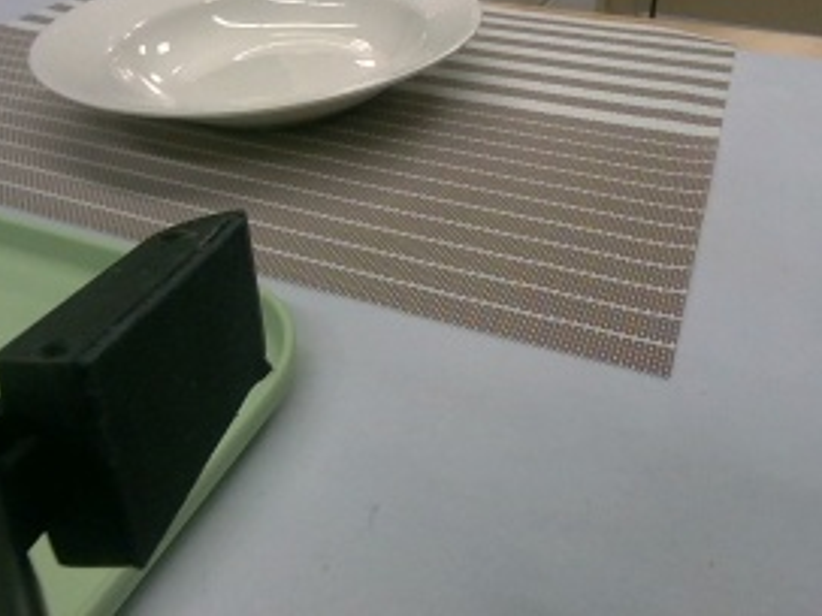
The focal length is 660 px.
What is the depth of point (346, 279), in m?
0.227
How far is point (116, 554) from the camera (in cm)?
6.7
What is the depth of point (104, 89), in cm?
28.4
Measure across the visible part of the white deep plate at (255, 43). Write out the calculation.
Real span ≈ 19.9 cm
Opposite edges: (34, 43), (463, 43)
Apparent span = 463 - 34 = 429 px
